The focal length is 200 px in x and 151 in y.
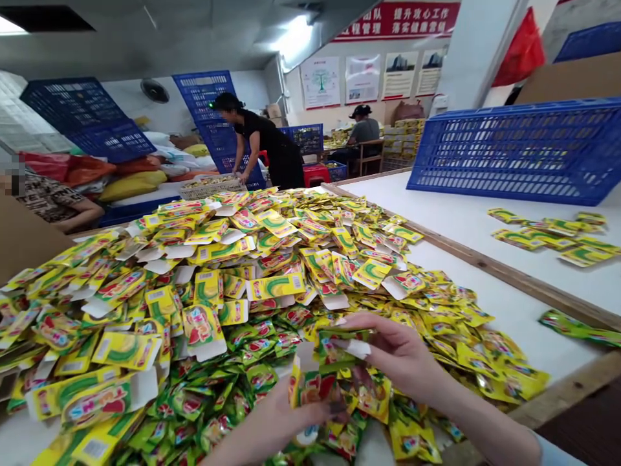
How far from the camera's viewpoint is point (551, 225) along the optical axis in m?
0.687

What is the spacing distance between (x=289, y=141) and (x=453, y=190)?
57.56 inches

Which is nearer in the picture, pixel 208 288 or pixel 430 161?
pixel 208 288

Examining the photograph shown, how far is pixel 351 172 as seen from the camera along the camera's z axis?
3.239 meters

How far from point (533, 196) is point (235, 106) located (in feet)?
6.249

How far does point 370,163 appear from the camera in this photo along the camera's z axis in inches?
137.96

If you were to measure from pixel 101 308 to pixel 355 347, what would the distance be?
456mm

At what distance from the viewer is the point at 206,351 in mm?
351

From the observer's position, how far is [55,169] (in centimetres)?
167.7

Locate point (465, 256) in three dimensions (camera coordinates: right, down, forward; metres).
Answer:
(0.435, 0.087, 0.598)

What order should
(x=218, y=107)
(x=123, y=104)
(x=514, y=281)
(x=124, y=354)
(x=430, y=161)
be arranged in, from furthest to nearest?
(x=123, y=104)
(x=218, y=107)
(x=430, y=161)
(x=514, y=281)
(x=124, y=354)

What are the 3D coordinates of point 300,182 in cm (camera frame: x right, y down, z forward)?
(-11.2, -72.9, 219.7)

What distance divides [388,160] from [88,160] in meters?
3.777

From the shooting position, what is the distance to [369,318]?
0.728 feet

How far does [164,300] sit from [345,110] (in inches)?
201.76

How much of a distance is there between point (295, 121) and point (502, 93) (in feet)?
11.583

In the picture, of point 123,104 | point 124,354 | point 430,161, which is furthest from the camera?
point 123,104

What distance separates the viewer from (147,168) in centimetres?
226.3

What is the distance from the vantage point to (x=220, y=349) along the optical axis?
1.160ft

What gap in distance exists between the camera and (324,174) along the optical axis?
89.12 inches

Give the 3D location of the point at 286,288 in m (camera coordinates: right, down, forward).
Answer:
(-0.052, 0.158, 0.432)

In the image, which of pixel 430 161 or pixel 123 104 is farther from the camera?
pixel 123 104

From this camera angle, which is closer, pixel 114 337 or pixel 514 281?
pixel 114 337
